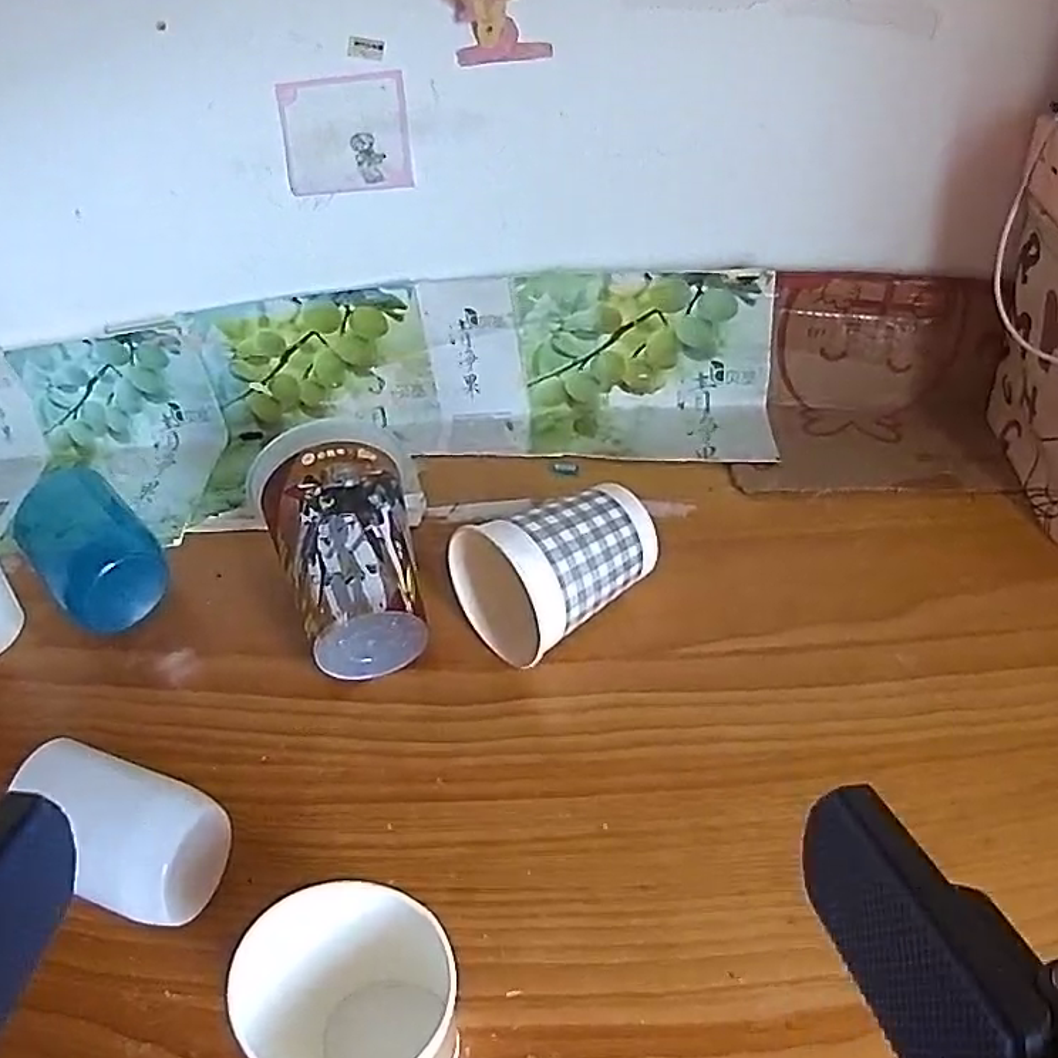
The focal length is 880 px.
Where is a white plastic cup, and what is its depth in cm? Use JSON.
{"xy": [148, 838], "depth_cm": 32.4}
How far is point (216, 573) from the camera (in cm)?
50.9
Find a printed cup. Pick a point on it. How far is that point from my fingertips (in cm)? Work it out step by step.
Where the fingertips would meet: at (450, 783), depth ~ 12.9 cm
Printed cup: at (330, 484), depth ~ 43.2 cm
Forward = object depth - fingertip depth = 43.2 - 12.9 = 30.3 cm
Right of the fingertips ~ -5.7 cm
Down from the fingertips ~ -6.5 cm
Straight-line distance = sqrt(forward**2 + right**2 + down**2) = sqrt(30.3**2 + (-5.7)**2 + (-6.5)**2) = 31.5 cm
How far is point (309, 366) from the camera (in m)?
0.56
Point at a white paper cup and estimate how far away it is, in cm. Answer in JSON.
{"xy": [346, 984], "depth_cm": 30.6}
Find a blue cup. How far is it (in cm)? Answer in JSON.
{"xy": [101, 568], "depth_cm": 45.1}
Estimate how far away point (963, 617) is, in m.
0.40
